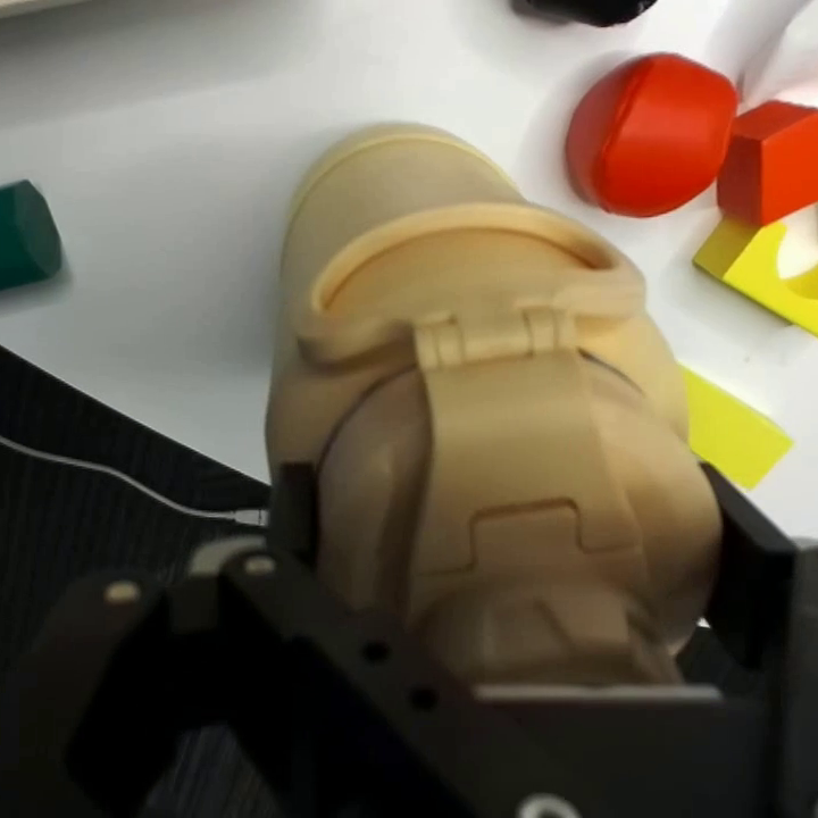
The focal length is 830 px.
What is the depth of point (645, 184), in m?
0.304
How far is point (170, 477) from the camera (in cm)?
134.6
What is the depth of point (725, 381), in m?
0.384
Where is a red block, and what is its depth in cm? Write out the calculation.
Pixel: (795, 163)
Edges: (754, 109), (804, 207)
Span in the image = √((804 − 754)² + (207 − 109)²) = 110 px
True span ≈ 4.2 cm
Distance from the camera = focal length × true span ÷ span in the image = 830 × 4.2 ÷ 110 = 31.7 cm
